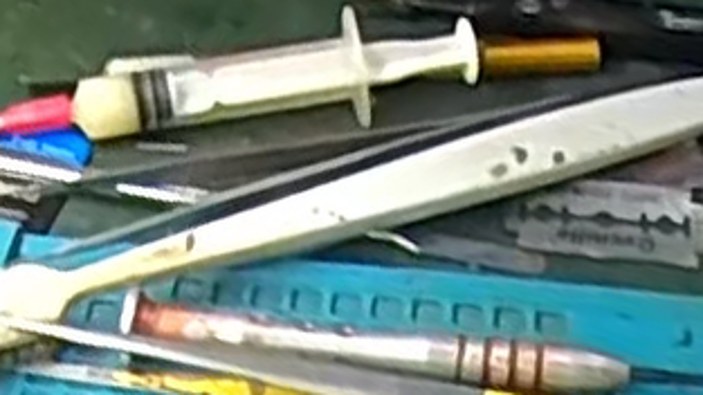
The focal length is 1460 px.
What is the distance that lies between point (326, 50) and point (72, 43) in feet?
0.221

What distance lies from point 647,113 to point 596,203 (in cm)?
2.7

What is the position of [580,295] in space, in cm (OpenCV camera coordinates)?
(4.5, 1.9, 29.7)

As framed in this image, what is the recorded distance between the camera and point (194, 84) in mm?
325

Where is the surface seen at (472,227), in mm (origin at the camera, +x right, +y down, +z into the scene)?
(25, 6, 310)

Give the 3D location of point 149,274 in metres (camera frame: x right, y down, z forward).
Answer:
(-0.039, 0.015, 0.281)

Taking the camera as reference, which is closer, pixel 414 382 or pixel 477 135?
pixel 414 382

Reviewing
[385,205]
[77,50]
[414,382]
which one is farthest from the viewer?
[77,50]

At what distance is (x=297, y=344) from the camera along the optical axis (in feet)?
0.897

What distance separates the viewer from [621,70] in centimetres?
35.3

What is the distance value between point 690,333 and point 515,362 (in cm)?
4.0

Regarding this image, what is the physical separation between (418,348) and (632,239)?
63 millimetres

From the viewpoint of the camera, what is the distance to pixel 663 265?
0.307 metres

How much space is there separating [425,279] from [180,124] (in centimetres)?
6.8

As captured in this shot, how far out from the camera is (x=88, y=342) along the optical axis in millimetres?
268

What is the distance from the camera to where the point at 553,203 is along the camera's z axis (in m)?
0.319

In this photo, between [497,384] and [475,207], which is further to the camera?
[475,207]

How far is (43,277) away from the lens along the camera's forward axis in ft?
0.900

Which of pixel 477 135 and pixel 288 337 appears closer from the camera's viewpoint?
pixel 288 337

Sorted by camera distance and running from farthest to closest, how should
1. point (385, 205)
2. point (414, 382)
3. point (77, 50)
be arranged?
point (77, 50), point (385, 205), point (414, 382)

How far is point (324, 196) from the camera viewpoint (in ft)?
0.967

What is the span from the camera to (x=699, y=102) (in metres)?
0.337

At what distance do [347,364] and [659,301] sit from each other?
0.219ft
